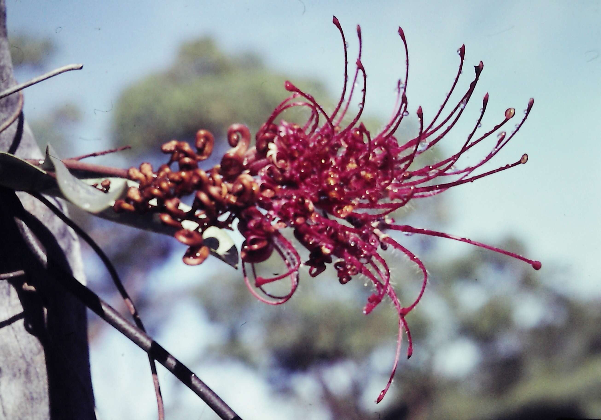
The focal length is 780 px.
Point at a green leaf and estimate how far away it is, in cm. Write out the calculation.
Pixel: (80, 187)
Edges: (44, 161), (110, 206)
Apparent span = sqrt((110 - 44)**2 + (206 - 161)**2) = 80 px
Actual span ~ 1.5 cm
Depth = focal length * actual span / apparent span = 780 * 1.5 / 80 = 14.6 cm
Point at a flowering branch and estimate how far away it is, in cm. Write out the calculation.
Pixel: (318, 188)
Edges: (117, 209), (526, 158)
Apparent span = sqrt((526 - 117)**2 + (209 - 158)**2) = 412 px
Actual span ~ 8.8 cm
Depth = focal length * actual span / apparent span = 780 * 8.8 / 412 = 16.7 cm
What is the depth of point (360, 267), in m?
0.171
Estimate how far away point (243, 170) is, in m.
0.163
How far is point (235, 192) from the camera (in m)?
0.155
